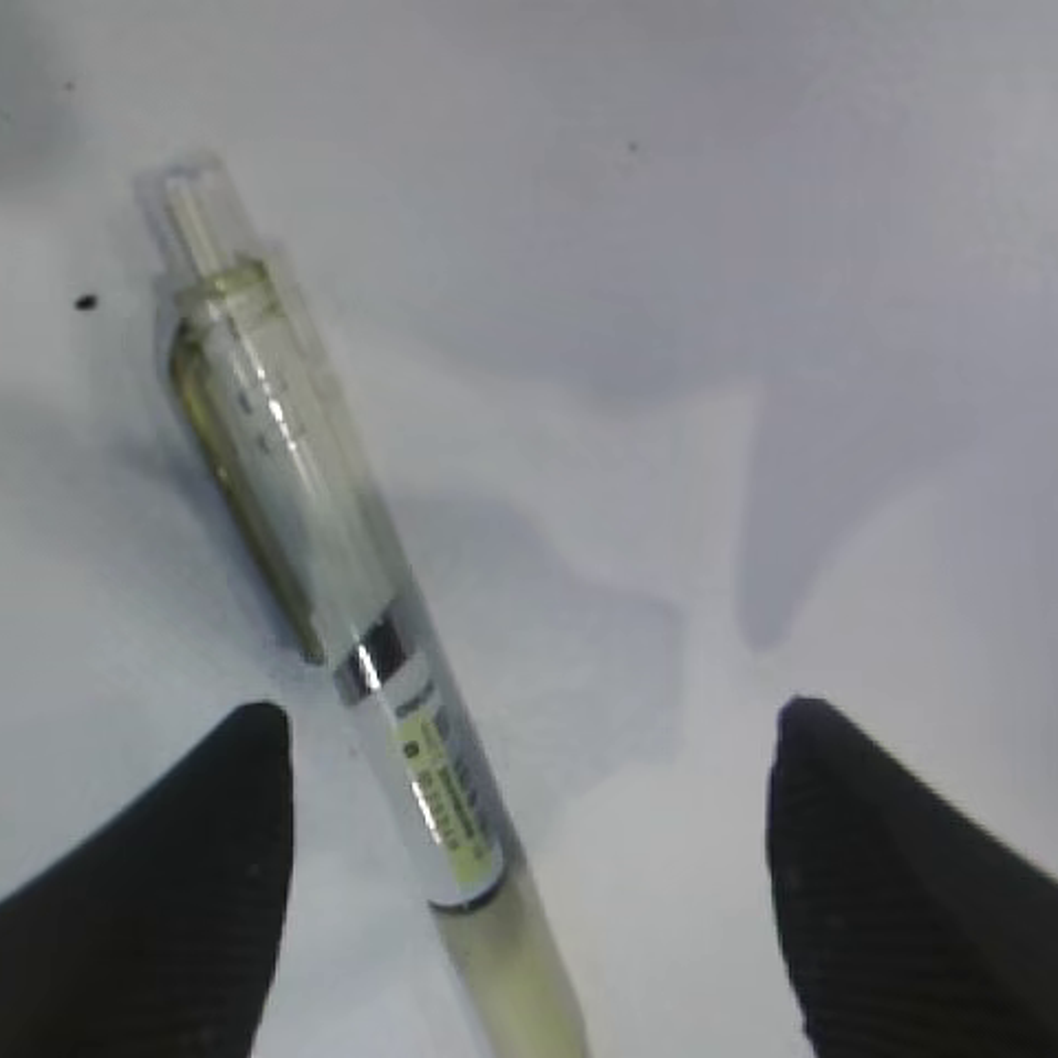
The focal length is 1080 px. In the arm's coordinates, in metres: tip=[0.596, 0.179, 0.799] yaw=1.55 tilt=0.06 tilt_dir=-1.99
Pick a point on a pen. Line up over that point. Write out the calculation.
Pen: at (252, 373)
Where the gripper would land: (537, 686)
Error right in the image ≈ -0.031 m
Error up in the image ≈ 0.043 m
Image right, in the arm's axes = (cos(yaw), sin(yaw)) = (cos(1.55), sin(1.55)) = (0.021, 1.000)
Image up, in the arm's axes = (-sin(yaw), cos(yaw)) = (-1.000, 0.021)
Move = error right × image right + error up × image up = -0.031 × (0.021, 1.000) + 0.043 × (-1.000, 0.021) = (-0.044, -0.030) m
Goal = tip + move = (0.596, 0.179) + (-0.044, -0.030) = (0.552, 0.149) m
Distance to move = √((-0.044)² + (-0.030)²) = 0.053 m
Lined up already (within 0.02 m)? 0.053 ≥ 0.02, so no
